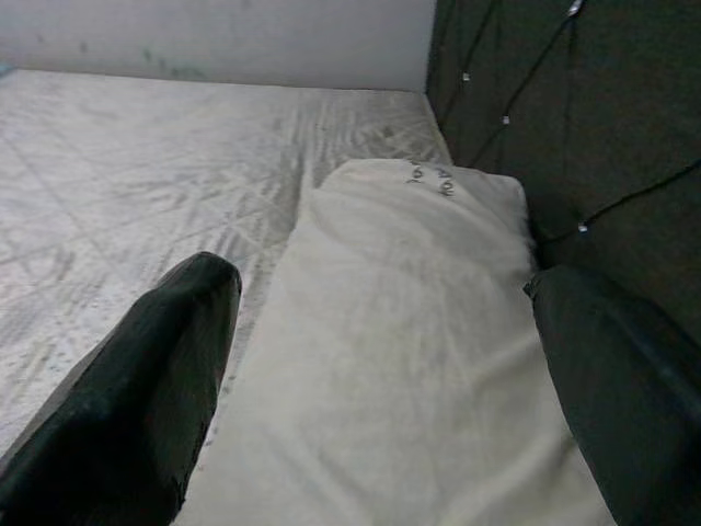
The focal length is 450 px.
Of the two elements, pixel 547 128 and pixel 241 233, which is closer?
pixel 547 128

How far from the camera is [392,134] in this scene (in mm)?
1122

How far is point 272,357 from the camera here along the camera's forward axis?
0.413 meters

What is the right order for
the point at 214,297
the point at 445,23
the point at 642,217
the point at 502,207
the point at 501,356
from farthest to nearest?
the point at 445,23 > the point at 502,207 > the point at 642,217 > the point at 501,356 > the point at 214,297

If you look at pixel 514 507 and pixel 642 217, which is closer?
pixel 514 507

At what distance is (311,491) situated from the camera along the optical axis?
0.305 m

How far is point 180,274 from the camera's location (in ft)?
0.281

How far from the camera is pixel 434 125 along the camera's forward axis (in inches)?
46.18

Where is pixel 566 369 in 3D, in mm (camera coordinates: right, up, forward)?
(42, -22, 88)

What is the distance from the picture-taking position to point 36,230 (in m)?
0.749

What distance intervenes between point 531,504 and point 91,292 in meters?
0.616

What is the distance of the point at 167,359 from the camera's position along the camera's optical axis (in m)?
0.064

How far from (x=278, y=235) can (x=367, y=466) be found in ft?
1.725

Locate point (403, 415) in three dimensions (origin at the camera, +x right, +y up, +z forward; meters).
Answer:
(0.038, -0.116, 0.328)

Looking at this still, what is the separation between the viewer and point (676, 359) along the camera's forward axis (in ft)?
0.211

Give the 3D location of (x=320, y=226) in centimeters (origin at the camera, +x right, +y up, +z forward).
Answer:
(-3.9, 4.0, 55.5)

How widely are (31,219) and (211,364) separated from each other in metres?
0.873

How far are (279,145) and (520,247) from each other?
0.701 meters

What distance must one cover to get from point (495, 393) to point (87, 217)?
0.750 m

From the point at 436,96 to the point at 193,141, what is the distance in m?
0.637

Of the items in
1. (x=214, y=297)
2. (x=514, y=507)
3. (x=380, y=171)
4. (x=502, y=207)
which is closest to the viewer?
(x=214, y=297)

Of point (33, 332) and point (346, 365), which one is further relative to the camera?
point (33, 332)

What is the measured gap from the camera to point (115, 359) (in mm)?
61
